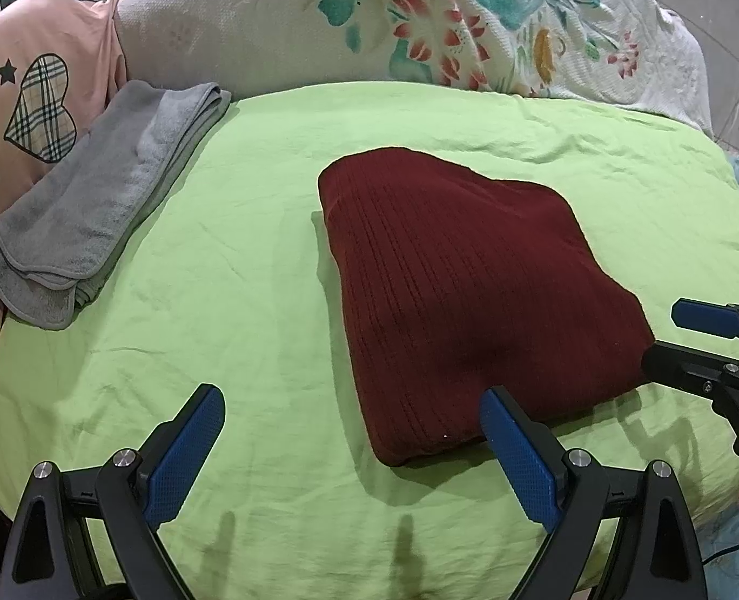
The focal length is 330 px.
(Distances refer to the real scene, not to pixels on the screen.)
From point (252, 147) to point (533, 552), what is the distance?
0.556 m

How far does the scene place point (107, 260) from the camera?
1.002ft

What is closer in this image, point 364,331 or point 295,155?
point 364,331

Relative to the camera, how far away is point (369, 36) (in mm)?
458

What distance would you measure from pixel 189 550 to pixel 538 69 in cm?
84.4

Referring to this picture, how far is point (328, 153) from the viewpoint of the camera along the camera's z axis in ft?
1.376

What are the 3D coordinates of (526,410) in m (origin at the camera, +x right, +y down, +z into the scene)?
(0.095, 0.066, 0.178)

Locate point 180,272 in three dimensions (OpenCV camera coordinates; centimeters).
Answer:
(-19.7, -2.8, 31.0)

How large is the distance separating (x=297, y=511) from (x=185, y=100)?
606 mm

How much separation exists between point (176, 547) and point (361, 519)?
130mm

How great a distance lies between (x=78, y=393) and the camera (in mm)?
216

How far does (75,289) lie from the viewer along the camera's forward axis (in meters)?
0.268

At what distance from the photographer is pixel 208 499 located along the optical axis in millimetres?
178

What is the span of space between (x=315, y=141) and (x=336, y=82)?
188 millimetres

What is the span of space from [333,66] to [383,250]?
1.610 ft

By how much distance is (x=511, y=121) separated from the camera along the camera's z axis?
1.535 ft

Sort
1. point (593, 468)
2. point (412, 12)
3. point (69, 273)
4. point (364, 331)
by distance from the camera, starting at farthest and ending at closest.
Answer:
1. point (412, 12)
2. point (69, 273)
3. point (364, 331)
4. point (593, 468)

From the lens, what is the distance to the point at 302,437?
210 millimetres

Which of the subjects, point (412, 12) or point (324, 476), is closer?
point (324, 476)

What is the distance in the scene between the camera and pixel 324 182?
1.027 ft

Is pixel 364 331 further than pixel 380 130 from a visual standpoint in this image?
No

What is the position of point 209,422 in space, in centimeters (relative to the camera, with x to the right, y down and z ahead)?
(-5.4, 4.2, 10.1)

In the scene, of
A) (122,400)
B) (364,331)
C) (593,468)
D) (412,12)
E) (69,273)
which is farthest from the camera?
(412,12)
